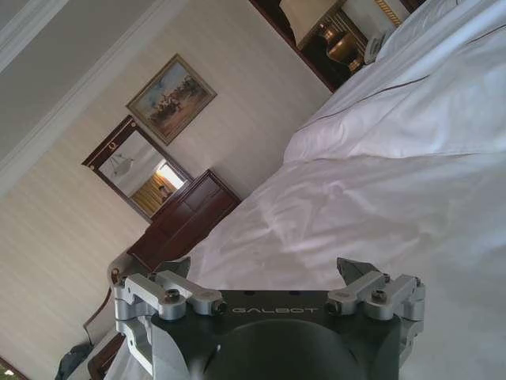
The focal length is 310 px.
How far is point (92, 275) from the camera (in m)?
3.524
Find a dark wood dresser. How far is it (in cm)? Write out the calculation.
Location: (188, 217)
Edges: (142, 263), (222, 182)
Span in pixels = √((222 − 142)² + (263 − 182)²) = 114 px
Actual span ≈ 114.6 cm
Depth = focal length × actual span ÷ span in pixels = 310 × 114.6 ÷ 114 = 311.6 cm
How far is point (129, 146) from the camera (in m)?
3.373
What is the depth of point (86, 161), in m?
3.332
